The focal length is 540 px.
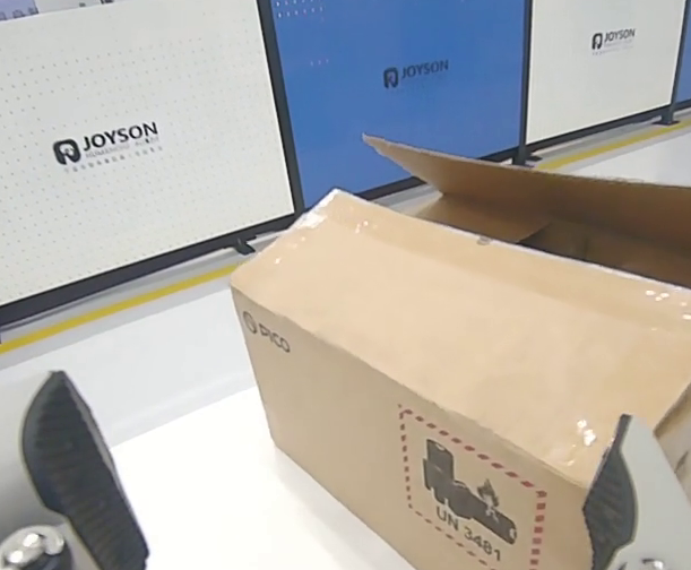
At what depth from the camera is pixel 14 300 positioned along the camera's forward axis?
2.26 m

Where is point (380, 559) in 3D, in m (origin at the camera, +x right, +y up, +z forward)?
(0.026, -0.195, 0.358)

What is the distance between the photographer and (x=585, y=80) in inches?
129.03

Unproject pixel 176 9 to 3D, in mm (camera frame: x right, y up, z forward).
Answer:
(-645, 1041, 2247)

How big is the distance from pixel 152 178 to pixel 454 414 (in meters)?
2.38

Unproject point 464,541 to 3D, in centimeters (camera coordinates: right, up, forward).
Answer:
(6.6, -14.0, 27.8)

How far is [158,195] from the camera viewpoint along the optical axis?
7.990ft

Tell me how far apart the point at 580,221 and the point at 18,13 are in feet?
7.45

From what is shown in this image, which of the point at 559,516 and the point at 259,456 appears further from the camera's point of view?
the point at 259,456

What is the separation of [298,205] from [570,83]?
171.8 centimetres

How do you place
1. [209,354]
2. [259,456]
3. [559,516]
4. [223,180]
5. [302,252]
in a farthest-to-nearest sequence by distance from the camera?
1. [223,180]
2. [209,354]
3. [259,456]
4. [302,252]
5. [559,516]

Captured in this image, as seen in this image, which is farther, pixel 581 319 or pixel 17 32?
pixel 17 32

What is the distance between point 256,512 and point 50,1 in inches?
90.56

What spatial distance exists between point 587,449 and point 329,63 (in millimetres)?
2605

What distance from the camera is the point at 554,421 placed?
0.22 meters

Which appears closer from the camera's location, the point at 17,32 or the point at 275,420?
the point at 275,420

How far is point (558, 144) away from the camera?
3403 millimetres

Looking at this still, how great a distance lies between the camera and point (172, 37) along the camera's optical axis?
89.44 inches

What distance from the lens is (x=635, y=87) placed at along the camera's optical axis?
3490 millimetres

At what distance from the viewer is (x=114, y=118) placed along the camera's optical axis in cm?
225.5

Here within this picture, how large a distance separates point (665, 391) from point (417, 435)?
11.5cm

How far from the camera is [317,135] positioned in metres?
2.68

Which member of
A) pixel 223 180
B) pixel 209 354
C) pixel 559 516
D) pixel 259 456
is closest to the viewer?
pixel 559 516
